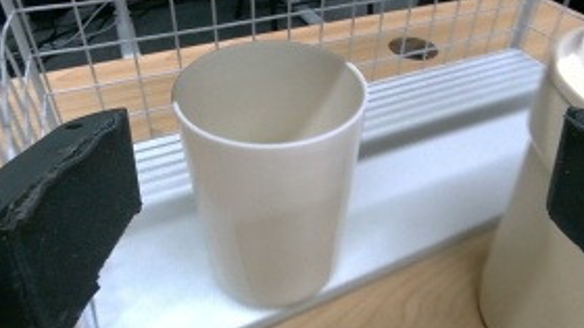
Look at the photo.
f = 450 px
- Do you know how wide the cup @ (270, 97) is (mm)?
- around 60 millimeters
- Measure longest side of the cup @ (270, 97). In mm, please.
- around 118 millimeters
